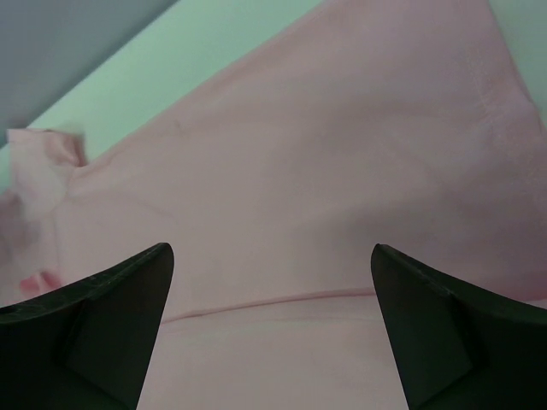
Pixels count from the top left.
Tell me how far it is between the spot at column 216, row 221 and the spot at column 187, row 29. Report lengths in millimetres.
Approx. 175 millimetres.
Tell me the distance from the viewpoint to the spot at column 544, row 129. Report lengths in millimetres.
Approx. 179 millimetres.
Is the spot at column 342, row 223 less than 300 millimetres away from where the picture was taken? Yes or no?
Yes.
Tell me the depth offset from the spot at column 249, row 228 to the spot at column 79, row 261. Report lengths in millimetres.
Approx. 98 millimetres.
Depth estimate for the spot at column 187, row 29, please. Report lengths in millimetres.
Approx. 299 millimetres.
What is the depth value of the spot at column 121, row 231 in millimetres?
Approx. 331 millimetres.
